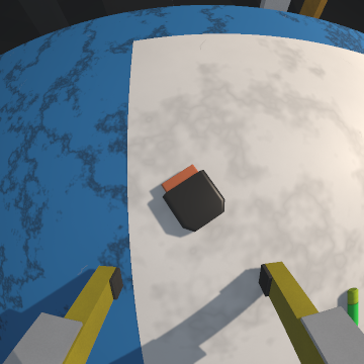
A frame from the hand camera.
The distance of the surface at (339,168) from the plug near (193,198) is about 4.5 in.
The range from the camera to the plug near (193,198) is 4.9 in.
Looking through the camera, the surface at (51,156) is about 5.8 in away.
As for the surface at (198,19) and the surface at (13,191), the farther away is the surface at (198,19).
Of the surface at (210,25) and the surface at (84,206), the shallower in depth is the surface at (84,206).
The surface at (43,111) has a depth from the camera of 6.3 in.
